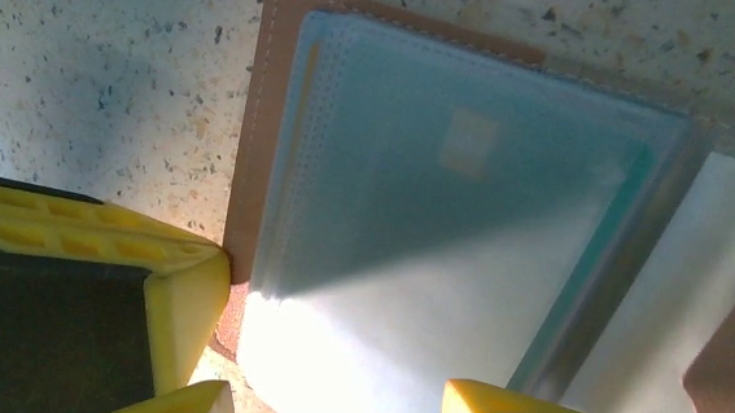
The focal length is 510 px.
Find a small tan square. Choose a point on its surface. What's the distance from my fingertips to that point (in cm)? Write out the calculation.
Where the fingertips would meet: at (337, 405), depth ~ 9.3 cm
Small tan square: at (471, 144), depth ~ 8.5 cm
Forward = object depth - fingertip depth = 8.5 - 9.3 = -0.8 cm
Right of the fingertips ~ 2.2 cm
Down from the fingertips ~ -4.7 cm
Distance = sqrt(forward**2 + right**2 + down**2) = sqrt((-0.8)**2 + 2.2**2 + (-4.7)**2) = 5.3 cm
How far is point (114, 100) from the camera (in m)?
0.150
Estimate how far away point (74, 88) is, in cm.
15.9
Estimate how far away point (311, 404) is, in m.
0.122
